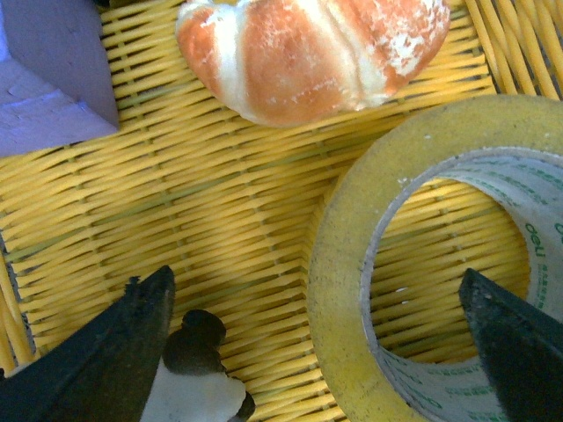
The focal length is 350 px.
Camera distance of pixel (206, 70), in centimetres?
~11.7cm.

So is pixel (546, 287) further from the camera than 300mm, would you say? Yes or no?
No.

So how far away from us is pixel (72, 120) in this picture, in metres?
~0.122m.

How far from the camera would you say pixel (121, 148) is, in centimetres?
~14.5cm.

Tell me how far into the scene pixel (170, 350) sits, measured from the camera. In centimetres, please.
~11.3cm.

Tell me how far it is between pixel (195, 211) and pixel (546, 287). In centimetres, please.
~14.0cm.

